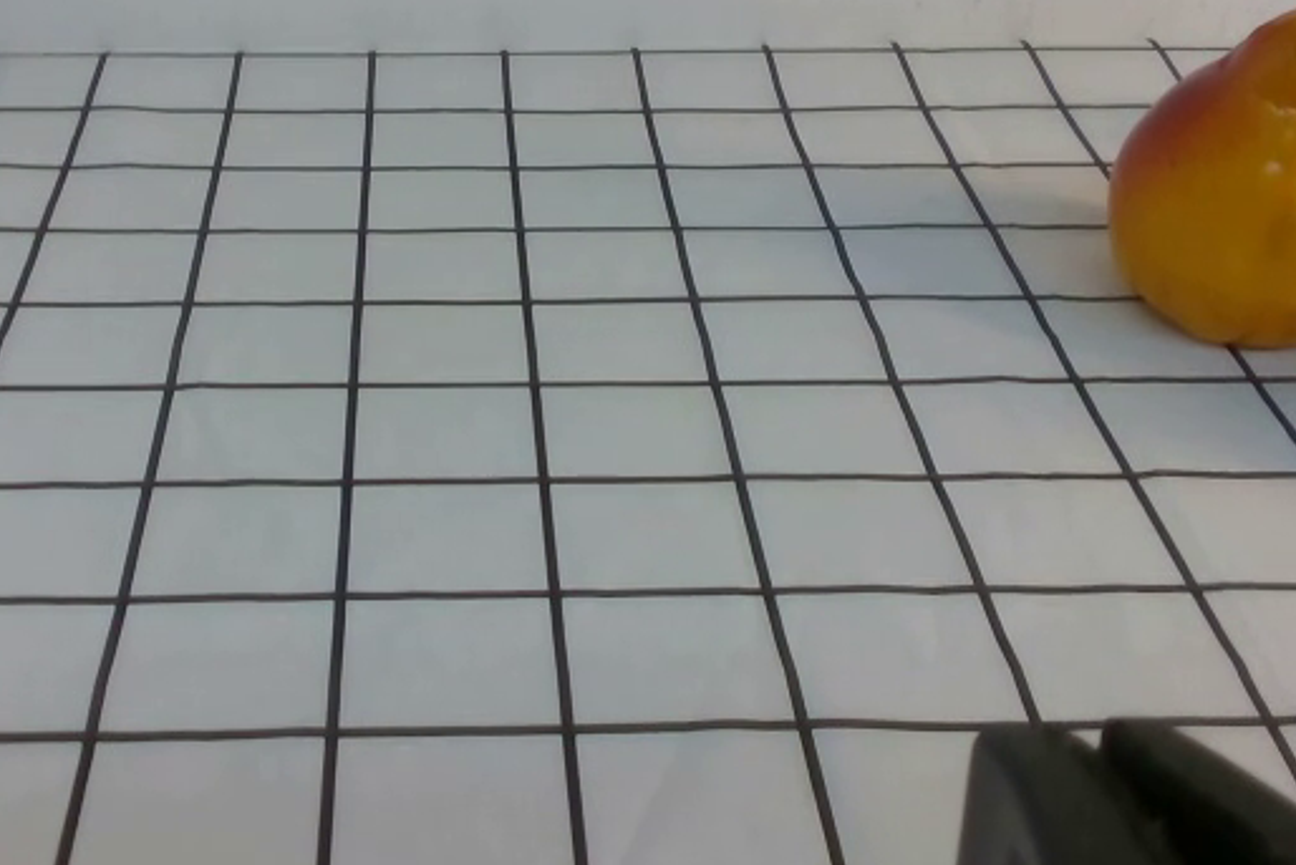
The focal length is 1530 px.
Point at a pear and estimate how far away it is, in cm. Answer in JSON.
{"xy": [1221, 203], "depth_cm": 39.3}
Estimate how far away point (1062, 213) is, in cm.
47.6
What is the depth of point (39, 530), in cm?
35.4
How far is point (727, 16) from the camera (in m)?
0.556
